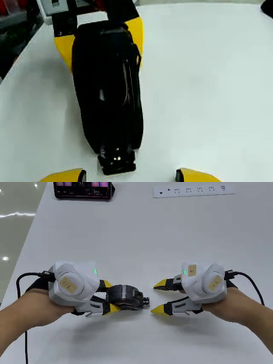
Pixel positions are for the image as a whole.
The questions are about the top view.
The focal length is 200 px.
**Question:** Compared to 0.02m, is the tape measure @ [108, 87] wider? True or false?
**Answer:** True

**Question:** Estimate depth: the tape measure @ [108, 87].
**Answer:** Roughly 13.4cm.

